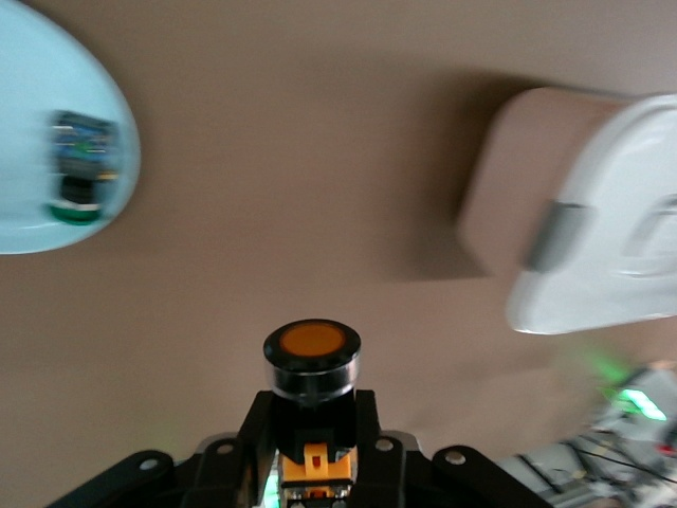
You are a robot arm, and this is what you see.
[request] Please tell me the depth of the orange switch at pixel [312, 360] as seen from the camera.
1: 14.0 cm
2: 21.5 cm
[reply] 1
[request] Checking: how far is the box at pixel [603, 233] from my camera right now?
1: 15.9 cm
2: 35.0 cm
3: 3.3 cm
4: 7.2 cm
[reply] 2
[request] checking depth order, the spot at pixel [220, 266] or the spot at pixel [323, 387] nearer the camera?
1: the spot at pixel [323, 387]
2: the spot at pixel [220, 266]
[reply] 1
[request] Order the spot at pixel [270, 464] and the spot at pixel [532, 50] by distance to the camera: which is closest?
1: the spot at pixel [532, 50]
2: the spot at pixel [270, 464]
[reply] 2
[request] I'm checking: the spot at pixel [654, 70] further than 90 cm from the camera?
1: Yes
2: No
[reply] 2
[request] From this vantage point, how far off is the spot at pixel [202, 38]?
1: 17.6 cm
2: 30.3 cm
3: 10.2 cm
[reply] 2
